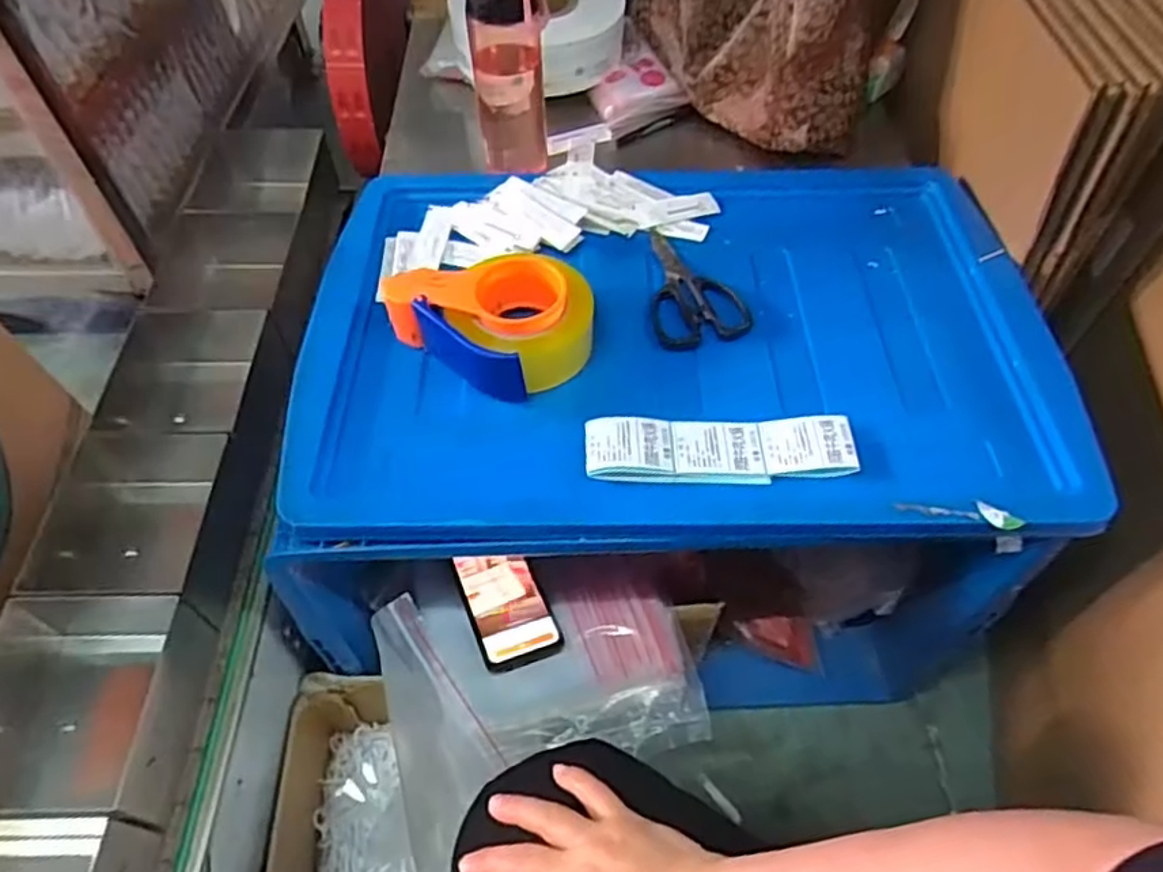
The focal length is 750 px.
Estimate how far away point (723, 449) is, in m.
0.587
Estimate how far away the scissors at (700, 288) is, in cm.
71.2
